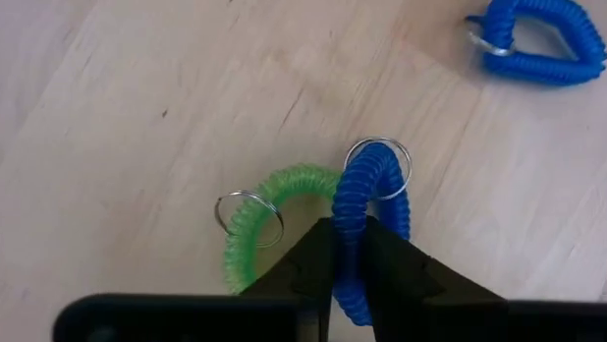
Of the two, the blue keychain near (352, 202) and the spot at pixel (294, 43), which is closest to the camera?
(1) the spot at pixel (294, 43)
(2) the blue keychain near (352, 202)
2

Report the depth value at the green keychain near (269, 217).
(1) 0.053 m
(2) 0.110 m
2

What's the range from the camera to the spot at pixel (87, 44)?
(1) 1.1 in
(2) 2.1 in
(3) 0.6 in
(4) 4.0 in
4

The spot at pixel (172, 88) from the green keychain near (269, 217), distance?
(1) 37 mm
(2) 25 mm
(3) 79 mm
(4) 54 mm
4

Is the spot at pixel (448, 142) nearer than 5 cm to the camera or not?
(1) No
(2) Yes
1

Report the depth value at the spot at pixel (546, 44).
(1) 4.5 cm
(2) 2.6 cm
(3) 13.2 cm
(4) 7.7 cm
3

